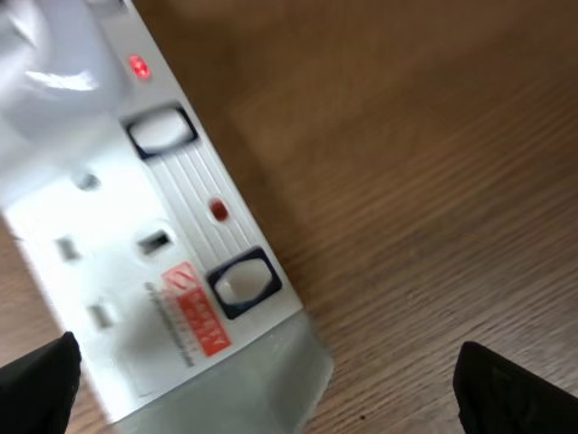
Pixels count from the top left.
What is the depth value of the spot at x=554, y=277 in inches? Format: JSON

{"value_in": 6.0}

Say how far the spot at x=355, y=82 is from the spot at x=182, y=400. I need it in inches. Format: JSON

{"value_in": 5.0}

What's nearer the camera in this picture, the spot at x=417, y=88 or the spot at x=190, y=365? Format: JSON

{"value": "spot at x=190, y=365"}

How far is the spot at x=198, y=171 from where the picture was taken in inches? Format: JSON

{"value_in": 4.9}

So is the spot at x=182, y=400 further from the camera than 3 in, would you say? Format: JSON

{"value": true}

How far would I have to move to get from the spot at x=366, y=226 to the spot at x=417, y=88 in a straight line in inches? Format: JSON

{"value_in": 2.3}

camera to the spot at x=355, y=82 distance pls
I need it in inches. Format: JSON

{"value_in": 6.1}

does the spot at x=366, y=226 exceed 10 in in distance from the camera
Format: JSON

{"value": false}

